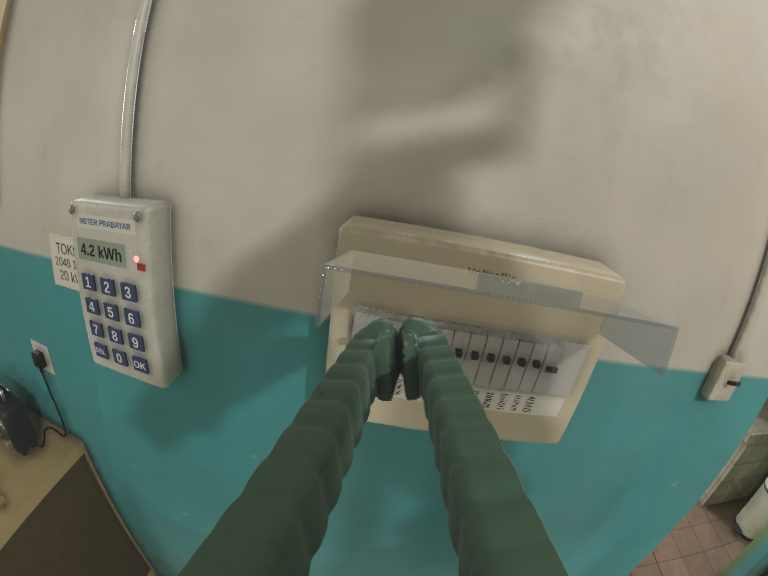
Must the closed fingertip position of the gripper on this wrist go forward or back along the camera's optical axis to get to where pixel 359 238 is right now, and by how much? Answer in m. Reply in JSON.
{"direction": "forward", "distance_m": 0.136}

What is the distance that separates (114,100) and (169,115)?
0.12 meters

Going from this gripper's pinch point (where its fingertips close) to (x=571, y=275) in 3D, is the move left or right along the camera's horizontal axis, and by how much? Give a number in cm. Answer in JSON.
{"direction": "right", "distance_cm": 18.7}

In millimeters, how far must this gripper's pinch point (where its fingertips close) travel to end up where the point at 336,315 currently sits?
179

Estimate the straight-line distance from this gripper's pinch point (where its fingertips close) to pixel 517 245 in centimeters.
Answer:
24.8

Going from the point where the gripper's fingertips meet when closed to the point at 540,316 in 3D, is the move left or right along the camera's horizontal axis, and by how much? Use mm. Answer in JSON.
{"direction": "right", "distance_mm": 158}

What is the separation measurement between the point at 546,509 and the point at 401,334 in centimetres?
62.4

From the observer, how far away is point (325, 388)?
14.9cm

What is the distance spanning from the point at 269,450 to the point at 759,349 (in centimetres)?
92.3

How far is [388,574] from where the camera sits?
0.71 meters

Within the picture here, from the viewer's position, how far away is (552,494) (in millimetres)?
569

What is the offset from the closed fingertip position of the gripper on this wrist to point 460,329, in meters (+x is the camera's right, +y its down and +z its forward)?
(0.070, 0.003, 0.153)

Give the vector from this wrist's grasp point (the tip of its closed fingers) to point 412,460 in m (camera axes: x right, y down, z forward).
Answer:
(0.037, 0.240, 0.329)

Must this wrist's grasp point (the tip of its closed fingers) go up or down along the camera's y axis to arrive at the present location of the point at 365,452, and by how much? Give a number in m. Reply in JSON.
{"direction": "down", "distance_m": 0.226}

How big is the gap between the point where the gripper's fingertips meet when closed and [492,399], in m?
0.24

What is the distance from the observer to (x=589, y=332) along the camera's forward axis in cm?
37.6

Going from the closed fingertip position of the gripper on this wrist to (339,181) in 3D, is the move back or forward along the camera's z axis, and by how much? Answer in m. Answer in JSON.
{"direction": "forward", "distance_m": 0.190}

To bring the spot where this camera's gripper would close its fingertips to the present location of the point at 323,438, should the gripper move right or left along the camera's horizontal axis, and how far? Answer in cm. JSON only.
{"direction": "left", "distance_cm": 2.9}

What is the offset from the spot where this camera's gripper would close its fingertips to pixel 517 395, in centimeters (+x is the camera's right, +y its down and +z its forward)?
(14.9, 8.8, 18.2)

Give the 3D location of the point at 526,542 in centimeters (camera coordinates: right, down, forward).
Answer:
(3.0, 5.3, 6.1)
